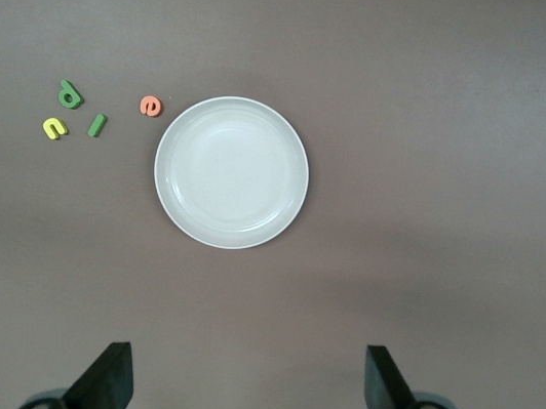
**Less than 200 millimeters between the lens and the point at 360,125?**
No

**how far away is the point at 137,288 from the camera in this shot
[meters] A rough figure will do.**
0.57 meters

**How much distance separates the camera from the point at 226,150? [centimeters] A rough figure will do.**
53 centimeters

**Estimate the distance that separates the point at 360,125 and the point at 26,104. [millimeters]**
438 millimeters

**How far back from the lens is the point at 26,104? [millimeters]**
520 millimeters

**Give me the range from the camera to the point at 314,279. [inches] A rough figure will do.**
22 inches

